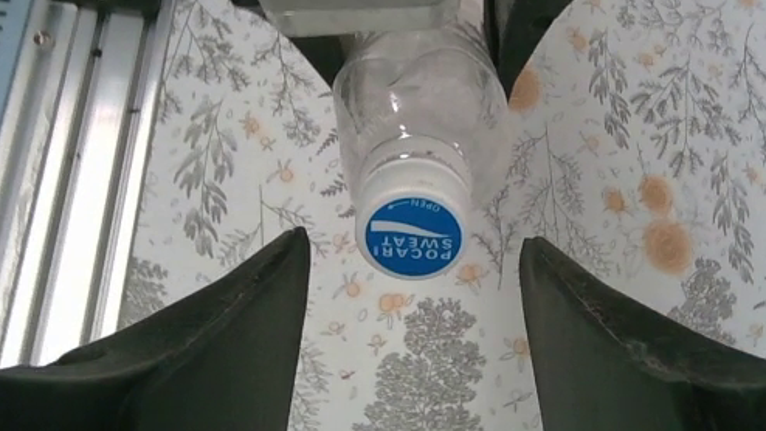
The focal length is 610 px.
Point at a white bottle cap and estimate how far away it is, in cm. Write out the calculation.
Location: (413, 200)
Edges: (414, 158), (414, 278)
Apparent span = 278 - 158 = 120 px
True span ~ 3.2 cm
Distance = focal length * true span / apparent span = 610 * 3.2 / 120 = 16.3 cm
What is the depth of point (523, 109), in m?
0.47
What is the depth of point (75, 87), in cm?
39.9
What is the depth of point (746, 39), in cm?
55.5
